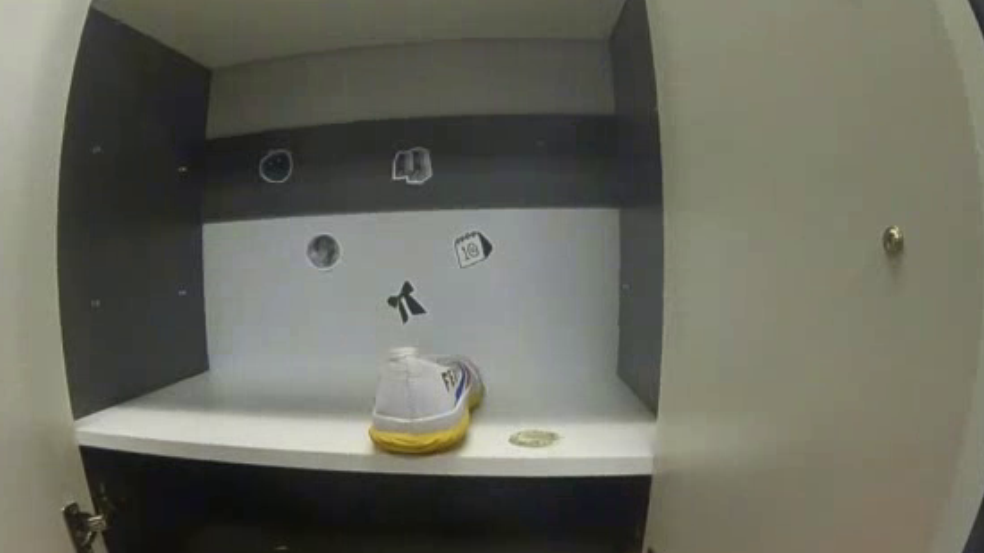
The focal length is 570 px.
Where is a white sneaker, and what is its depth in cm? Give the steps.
Position in the image: (433, 387)
Edge pixels: (375, 394), (468, 412)
Apparent size = √((468 - 375)² + (412 - 394)²) = 95 px
Real size ≈ 6.3 cm
Distance from the camera = focal length × real size / apparent size = 570 × 6.3 / 95 = 37.8 cm
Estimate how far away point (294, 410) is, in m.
0.489
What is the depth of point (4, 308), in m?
0.322
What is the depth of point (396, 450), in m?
0.379
